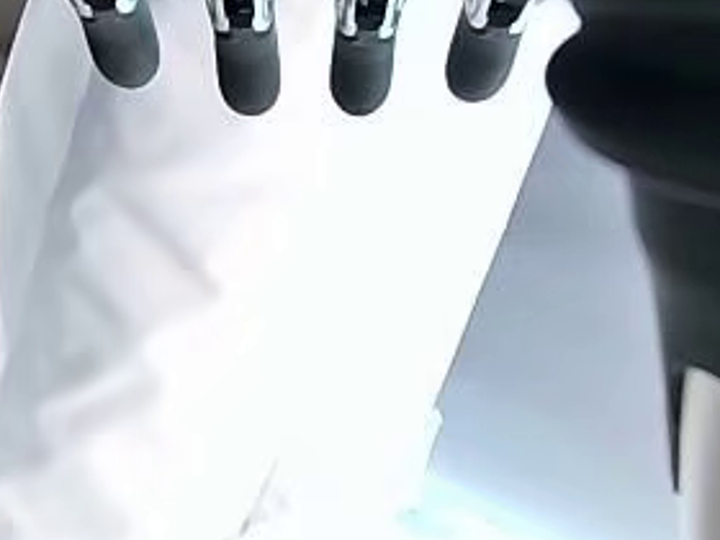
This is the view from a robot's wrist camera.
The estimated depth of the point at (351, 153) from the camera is 44.5 centimetres.
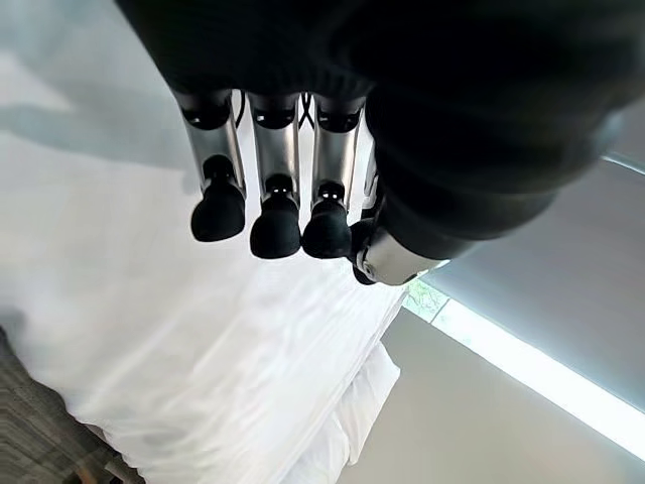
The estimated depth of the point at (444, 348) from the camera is 224.4 centimetres.
